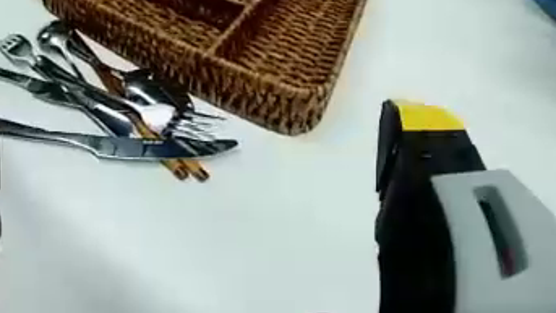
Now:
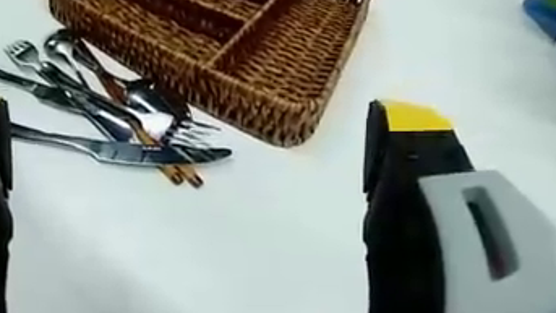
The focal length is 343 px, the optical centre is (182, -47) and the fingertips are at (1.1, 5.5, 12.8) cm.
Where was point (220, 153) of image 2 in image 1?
[225, 144]
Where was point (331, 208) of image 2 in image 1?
[340, 198]
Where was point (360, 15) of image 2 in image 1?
out of view
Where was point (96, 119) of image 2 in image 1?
[93, 113]
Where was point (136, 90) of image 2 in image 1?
[135, 81]
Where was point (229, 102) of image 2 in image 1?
[232, 90]
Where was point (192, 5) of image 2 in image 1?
out of view
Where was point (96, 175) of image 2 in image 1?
[96, 172]
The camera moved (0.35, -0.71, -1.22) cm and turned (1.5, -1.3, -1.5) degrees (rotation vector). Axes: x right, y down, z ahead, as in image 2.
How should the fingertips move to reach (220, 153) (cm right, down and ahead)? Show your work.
In image 1: (225, 144)
Lens distortion: too large to triangulate
Estimated depth ≈ 23.9 cm
Right of the camera ≈ 3.0 cm
Down from the camera ≈ 15.9 cm
Offset = (right, down, depth) - fingertips = (3.0, 15.9, 23.9) - (1.1, 5.5, 12.8) = (1.9, 10.4, 11.1) cm
Is that point where the fingertips would close? no
